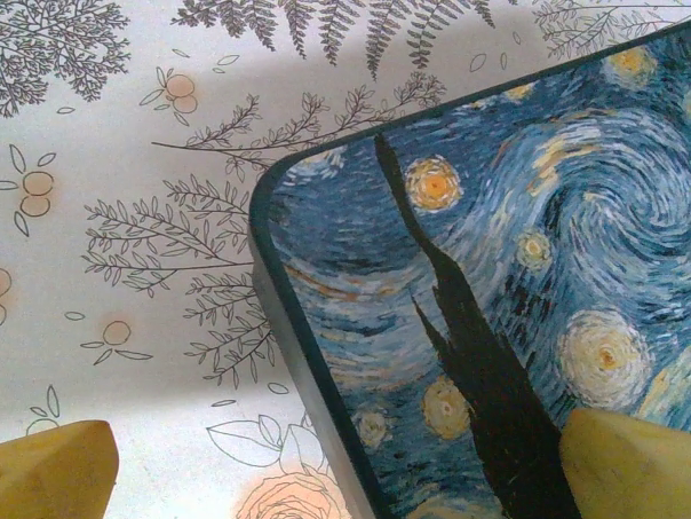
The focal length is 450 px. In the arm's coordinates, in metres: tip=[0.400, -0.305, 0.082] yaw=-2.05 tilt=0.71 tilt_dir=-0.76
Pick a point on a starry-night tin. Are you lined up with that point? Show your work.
Starry-night tin: at (474, 266)
Where the gripper would land if lowered vertically: (337, 438)
Offset right in the picture ≈ 0.028 m
Offset up in the picture ≈ 0.036 m
Picture right, in the arm's axes = (cos(yaw), sin(yaw)) = (cos(-2.05), sin(-2.05)) = (-0.461, -0.887)
Picture up, in the arm's axes = (-sin(yaw), cos(yaw)) = (0.887, -0.461)
Move = offset right × picture right + offset up × picture up = 0.028 × (-0.461, -0.887) + 0.036 × (0.887, -0.461) = (0.019, -0.041) m
New position = tip + move = (0.400, -0.305) + (0.019, -0.041) = (0.419, -0.346) m
Length of the move = √(0.019² + (-0.041)²) = 0.045 m
Lined up (within 0.02 m)? 0.045 ≥ 0.02, so no
